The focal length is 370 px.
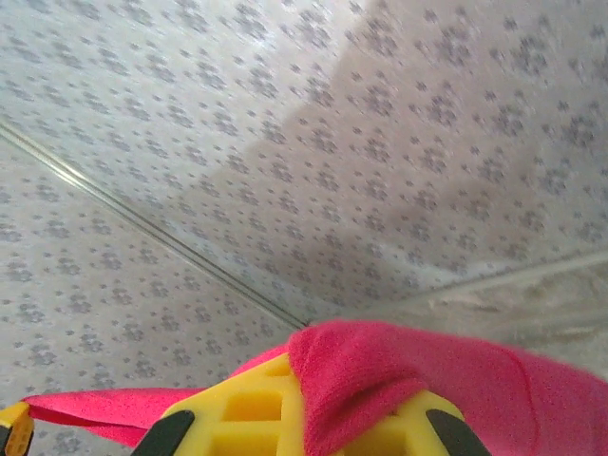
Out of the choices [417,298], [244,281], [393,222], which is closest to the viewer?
[393,222]

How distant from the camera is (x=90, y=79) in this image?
63.7 centimetres

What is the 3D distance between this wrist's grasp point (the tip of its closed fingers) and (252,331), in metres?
0.988

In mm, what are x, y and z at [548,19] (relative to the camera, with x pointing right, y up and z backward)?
(261, 224, -394)

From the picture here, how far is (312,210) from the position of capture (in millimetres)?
738

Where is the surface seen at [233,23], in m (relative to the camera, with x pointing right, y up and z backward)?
(-0.097, 0.275, -0.494)

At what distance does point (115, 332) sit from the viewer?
2.681ft

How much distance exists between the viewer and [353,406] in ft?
0.229

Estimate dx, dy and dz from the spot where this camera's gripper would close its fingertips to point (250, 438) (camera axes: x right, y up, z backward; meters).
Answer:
(-0.010, 0.002, 0.034)

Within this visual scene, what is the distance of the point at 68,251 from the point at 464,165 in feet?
2.676

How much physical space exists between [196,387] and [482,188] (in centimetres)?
76.5

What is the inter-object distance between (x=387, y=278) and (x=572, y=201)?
0.394 metres

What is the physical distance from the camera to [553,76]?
0.434 m

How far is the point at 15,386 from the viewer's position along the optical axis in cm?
68.0

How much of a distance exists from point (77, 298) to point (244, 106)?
0.560m

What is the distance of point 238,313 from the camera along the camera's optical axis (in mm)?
1030

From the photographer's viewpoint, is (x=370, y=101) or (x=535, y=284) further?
(x=535, y=284)

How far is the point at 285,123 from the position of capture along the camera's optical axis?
23.51 inches

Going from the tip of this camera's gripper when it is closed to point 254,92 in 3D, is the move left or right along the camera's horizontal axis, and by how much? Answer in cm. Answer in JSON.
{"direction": "left", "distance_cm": 8.0}

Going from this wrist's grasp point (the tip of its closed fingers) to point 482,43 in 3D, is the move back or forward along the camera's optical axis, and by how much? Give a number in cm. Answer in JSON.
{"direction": "forward", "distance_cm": 33.4}

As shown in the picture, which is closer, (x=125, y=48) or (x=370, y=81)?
(x=370, y=81)

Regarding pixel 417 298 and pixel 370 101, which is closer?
pixel 370 101

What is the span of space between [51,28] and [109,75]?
9.9 centimetres

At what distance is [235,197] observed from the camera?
774 mm

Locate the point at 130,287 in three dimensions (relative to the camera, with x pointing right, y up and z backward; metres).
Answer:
(-0.411, -0.139, -0.869)

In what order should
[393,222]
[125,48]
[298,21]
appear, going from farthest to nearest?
[393,222], [125,48], [298,21]

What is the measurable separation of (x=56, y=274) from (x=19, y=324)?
115 mm
